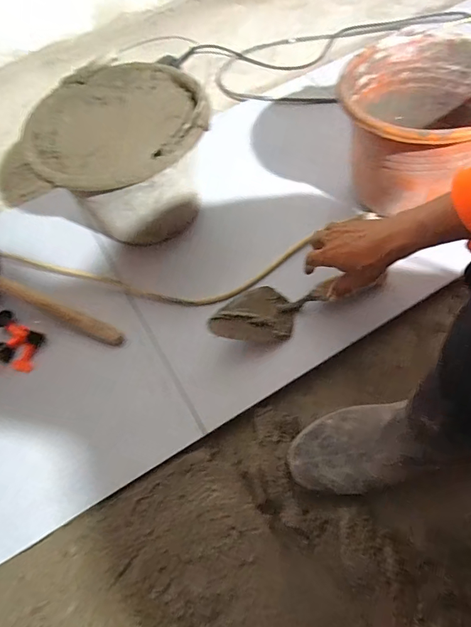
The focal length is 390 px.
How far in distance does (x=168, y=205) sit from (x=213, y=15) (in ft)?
3.037

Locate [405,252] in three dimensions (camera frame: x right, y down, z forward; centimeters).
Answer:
(19.2, -6.9, 44.5)

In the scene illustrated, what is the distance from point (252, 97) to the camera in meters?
0.912

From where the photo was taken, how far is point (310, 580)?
467mm

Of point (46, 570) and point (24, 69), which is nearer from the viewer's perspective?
point (46, 570)

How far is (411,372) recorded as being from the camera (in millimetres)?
599

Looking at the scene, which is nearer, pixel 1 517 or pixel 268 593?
pixel 268 593

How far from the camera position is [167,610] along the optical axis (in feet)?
1.515

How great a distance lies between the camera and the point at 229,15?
1.197m

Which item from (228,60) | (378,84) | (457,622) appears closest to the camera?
(457,622)

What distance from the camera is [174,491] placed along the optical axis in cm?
52.2

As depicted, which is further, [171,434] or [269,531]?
[171,434]

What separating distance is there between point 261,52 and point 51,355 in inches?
36.42

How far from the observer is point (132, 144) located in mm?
556

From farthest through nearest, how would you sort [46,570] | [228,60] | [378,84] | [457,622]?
[228,60], [378,84], [46,570], [457,622]

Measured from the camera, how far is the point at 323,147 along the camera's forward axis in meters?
0.833

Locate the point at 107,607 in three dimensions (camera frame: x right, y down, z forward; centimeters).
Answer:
(-15.4, 35.3, 47.1)

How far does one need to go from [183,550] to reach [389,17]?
1.310m

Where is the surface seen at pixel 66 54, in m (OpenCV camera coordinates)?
(-0.458, -0.706, 1.068)

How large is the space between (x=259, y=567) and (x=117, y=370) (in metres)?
0.334

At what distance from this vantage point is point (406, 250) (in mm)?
441

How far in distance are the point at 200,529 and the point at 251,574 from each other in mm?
79

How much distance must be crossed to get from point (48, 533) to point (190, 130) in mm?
576
